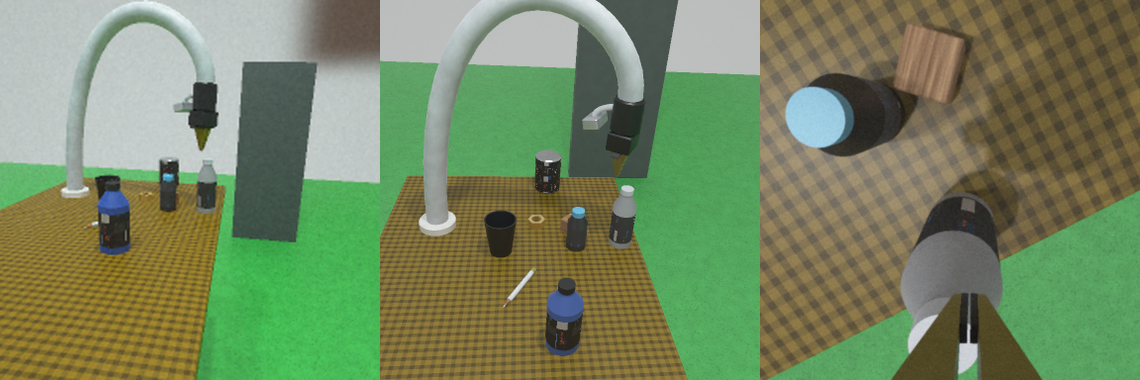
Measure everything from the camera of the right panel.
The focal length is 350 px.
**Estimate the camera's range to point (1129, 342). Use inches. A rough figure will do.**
49 inches.

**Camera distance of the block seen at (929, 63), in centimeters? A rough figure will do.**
Roughly 23 centimeters from the viewpoint.

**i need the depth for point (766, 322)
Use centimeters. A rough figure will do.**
Estimated at 34 centimeters.

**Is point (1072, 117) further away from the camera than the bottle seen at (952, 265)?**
Yes.

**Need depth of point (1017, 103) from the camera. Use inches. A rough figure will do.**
It's about 11 inches away.

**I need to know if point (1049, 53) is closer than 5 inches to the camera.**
No.

